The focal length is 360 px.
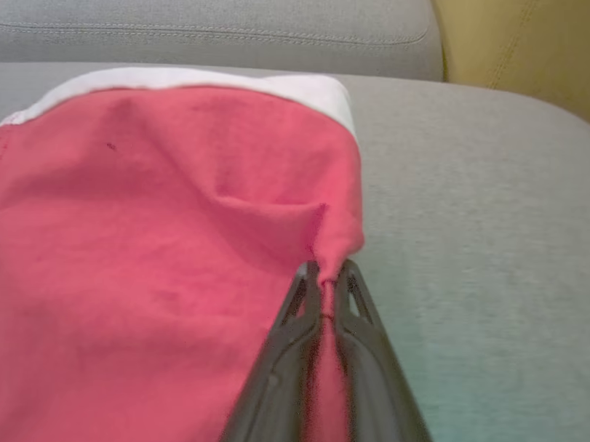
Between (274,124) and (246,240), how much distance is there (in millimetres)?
54

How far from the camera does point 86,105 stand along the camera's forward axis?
0.173 meters

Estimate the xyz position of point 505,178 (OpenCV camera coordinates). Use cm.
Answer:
(13.2, -2.7, 21.7)

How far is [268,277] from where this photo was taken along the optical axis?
142 millimetres

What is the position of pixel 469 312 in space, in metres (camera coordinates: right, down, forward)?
(0.080, 0.042, 0.156)

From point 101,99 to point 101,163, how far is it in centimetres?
3.4

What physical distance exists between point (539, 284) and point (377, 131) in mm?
135

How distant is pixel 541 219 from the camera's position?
19.5 centimetres

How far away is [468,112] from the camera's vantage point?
270 mm

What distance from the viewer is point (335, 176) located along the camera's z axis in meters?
0.143

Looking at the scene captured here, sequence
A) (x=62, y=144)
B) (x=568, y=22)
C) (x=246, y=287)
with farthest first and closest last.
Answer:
(x=568, y=22), (x=62, y=144), (x=246, y=287)

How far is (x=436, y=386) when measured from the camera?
0.136m

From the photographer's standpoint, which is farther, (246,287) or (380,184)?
(380,184)

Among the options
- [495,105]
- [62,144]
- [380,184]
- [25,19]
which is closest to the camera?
[62,144]

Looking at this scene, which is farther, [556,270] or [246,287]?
[556,270]

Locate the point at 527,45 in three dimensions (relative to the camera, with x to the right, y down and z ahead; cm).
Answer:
(23.2, -17.6, 34.7)

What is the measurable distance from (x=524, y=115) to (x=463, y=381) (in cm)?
23.3

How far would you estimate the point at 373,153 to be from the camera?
0.739 ft

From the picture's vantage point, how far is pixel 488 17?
0.372 m

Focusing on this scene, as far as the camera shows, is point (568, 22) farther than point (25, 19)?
No

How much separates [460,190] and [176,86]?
163 mm

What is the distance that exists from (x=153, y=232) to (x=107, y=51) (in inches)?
14.27

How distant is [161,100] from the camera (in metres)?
0.171
